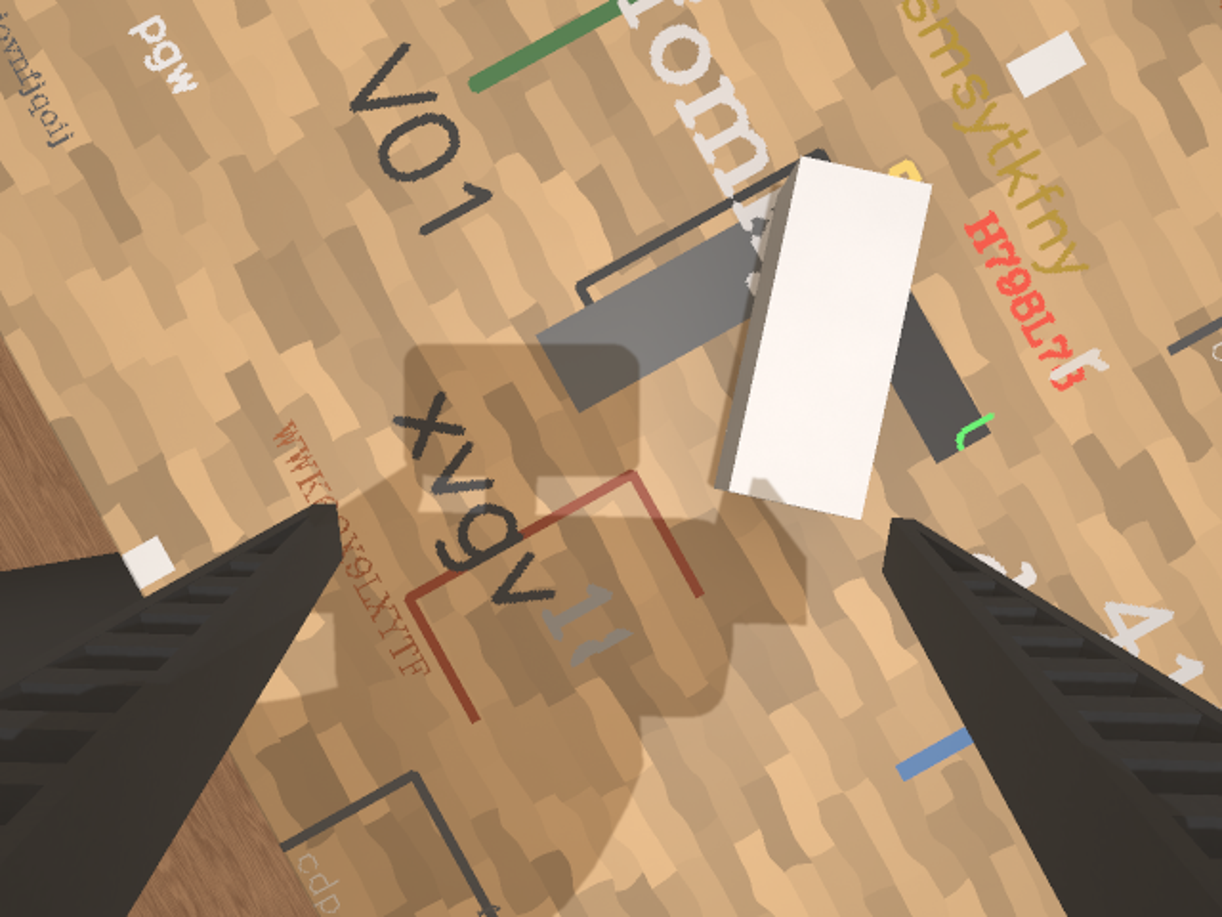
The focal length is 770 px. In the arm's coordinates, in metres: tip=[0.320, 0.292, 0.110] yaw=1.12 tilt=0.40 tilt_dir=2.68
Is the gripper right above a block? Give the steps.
Block: pixel (823, 337)
Where the gripper would land: (611, 505)
Error right in the picture ≈ 0.061 m
Error up in the picture ≈ 0.052 m
Picture right, in the arm's axes = (cos(yaw), sin(yaw)) = (cos(1.12), sin(1.12)) = (0.436, 0.900)
Picture up, in the arm's axes = (-sin(yaw), cos(yaw)) = (-0.900, 0.436)
Move = error right × picture right + error up × picture up = 0.061 × (0.436, 0.900) + 0.052 × (-0.900, 0.436) = (-0.020, 0.078) m
New position = tip + move = (0.320, 0.292) + (-0.020, 0.078) = (0.300, 0.370) m
Length of the move = √((-0.020)² + 0.078²) = 0.081 m
Lined up (within 0.02 m)? 0.081 ≥ 0.02, so no
